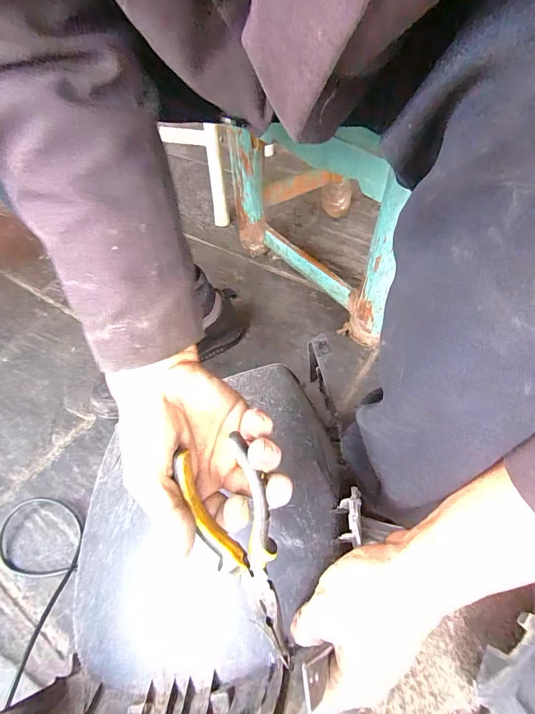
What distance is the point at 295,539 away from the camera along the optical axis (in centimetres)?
29.3

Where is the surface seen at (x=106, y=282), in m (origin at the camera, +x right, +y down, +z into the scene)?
(-0.102, -0.047, 0.224)

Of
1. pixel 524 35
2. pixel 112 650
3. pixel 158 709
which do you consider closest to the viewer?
pixel 524 35

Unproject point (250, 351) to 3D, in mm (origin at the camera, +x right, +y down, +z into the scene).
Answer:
(-28, -10, 593)

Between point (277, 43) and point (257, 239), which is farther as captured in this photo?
point (257, 239)

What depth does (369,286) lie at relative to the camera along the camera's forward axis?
51.3cm

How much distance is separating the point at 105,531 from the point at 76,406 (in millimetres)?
229

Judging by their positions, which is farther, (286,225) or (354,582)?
(286,225)

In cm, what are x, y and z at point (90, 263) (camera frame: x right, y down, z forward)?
(-11.0, -5.8, 22.1)

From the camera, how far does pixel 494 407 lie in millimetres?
167

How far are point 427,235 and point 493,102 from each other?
5.4 cm

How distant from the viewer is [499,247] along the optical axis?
4.88 inches

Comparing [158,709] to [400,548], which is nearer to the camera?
[400,548]

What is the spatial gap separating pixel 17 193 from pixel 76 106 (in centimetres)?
6.3

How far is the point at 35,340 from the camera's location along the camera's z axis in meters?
0.62

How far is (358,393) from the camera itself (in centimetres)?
54.3

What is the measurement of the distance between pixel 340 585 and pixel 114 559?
23.4 cm

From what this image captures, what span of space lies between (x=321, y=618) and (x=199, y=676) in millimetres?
118

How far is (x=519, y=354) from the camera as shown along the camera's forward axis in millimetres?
143

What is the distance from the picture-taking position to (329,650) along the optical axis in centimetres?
23.0

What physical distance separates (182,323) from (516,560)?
24.2 centimetres

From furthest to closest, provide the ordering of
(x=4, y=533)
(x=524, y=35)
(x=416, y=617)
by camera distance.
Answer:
(x=4, y=533), (x=416, y=617), (x=524, y=35)

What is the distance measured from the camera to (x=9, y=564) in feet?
1.32
